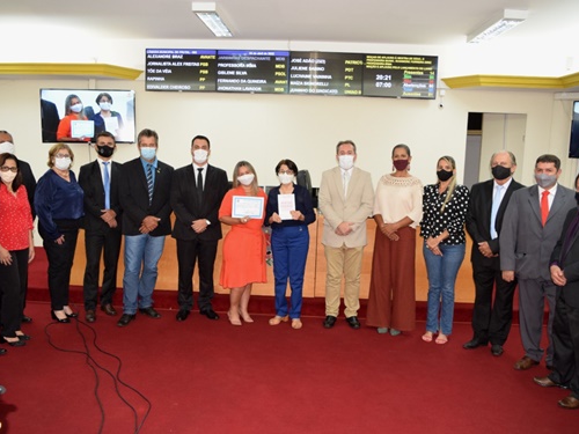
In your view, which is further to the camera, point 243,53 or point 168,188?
point 243,53

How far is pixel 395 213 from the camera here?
4462mm

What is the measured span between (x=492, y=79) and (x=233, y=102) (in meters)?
3.64

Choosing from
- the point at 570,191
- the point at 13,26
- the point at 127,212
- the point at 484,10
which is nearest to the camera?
the point at 570,191

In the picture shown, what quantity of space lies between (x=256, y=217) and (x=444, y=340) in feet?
6.52

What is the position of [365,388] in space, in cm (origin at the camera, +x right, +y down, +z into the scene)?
(54, 121, 360)

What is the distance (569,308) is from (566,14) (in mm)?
3728

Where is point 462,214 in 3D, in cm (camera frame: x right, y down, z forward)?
(146, -2, 433)

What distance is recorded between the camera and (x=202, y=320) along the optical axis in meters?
4.88

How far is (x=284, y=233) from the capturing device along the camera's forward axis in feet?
15.2

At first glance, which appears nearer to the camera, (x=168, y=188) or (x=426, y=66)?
(x=168, y=188)

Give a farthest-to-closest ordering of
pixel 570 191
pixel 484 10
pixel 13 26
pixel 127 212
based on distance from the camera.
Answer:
pixel 13 26
pixel 484 10
pixel 127 212
pixel 570 191

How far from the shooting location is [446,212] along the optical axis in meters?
4.35

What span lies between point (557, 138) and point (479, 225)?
4.29 m

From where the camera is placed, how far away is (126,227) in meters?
4.61

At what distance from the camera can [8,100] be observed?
7439 mm

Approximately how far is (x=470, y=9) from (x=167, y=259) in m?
4.18

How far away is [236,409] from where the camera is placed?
3.24 meters

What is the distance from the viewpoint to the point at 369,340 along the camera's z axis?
177 inches

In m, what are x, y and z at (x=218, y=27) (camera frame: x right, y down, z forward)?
(-0.87, -2.32, 6.17)

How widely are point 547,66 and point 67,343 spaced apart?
7.24 m

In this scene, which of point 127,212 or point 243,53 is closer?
point 127,212

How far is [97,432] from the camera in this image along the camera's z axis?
9.58 feet
